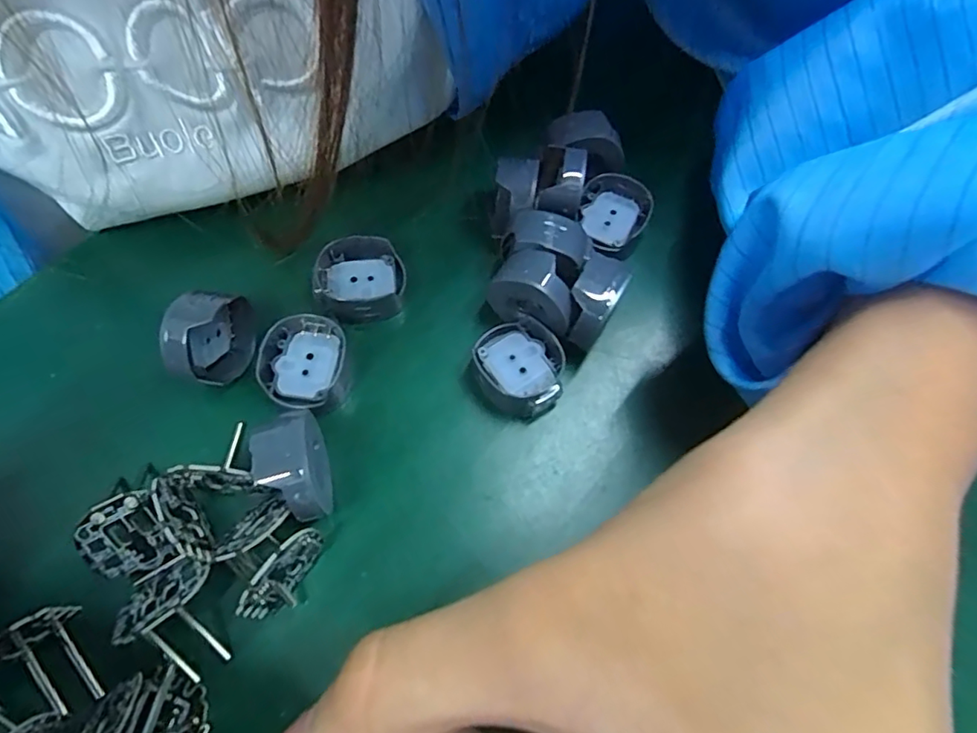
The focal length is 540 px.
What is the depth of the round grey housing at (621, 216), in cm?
18.9
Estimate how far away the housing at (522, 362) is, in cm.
16.7
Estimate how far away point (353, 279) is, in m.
0.172
